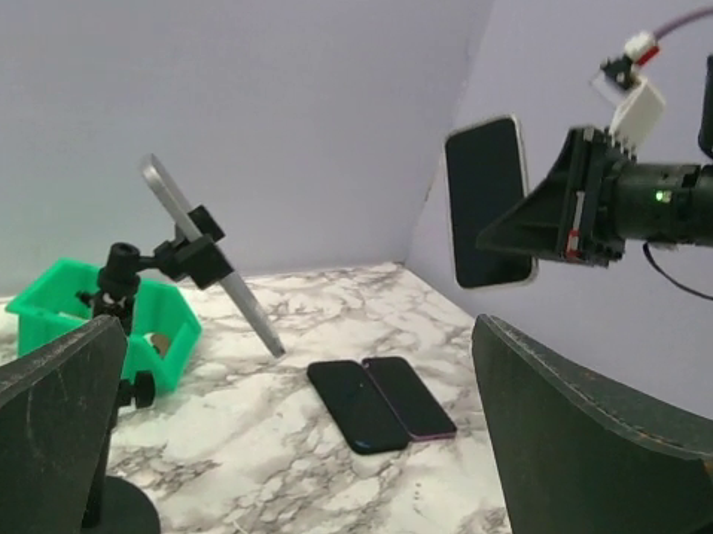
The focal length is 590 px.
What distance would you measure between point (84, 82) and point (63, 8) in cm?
8.1

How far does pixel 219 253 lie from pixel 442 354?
0.594 meters

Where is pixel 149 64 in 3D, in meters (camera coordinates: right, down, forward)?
(-0.246, -0.240, 0.673)

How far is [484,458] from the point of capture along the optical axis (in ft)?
2.256

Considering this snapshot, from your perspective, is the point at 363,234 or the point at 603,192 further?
the point at 363,234

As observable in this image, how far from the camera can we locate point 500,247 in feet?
1.597

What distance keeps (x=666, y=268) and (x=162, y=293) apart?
2.170 ft

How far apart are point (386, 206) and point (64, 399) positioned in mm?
965

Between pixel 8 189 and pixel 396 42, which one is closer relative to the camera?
pixel 8 189

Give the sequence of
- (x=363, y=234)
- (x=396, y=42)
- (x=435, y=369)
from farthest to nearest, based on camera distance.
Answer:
(x=363, y=234)
(x=396, y=42)
(x=435, y=369)

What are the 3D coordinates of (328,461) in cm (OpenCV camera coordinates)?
(-3.0, 20.3, 61.1)

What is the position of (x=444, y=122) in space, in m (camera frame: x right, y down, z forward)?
(0.156, -0.257, 1.045)

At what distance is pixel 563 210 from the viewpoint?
43.9 cm

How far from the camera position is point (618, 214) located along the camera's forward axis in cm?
42.0

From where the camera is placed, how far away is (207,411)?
0.625 m

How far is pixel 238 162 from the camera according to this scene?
82.0cm

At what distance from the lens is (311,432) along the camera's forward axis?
64.4cm

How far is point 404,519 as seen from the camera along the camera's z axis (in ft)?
1.875

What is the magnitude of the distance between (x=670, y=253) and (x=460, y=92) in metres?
0.440

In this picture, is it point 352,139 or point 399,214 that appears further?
point 399,214

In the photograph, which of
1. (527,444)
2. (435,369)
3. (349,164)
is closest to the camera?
(527,444)

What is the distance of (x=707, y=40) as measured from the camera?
750 millimetres

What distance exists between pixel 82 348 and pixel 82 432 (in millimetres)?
18
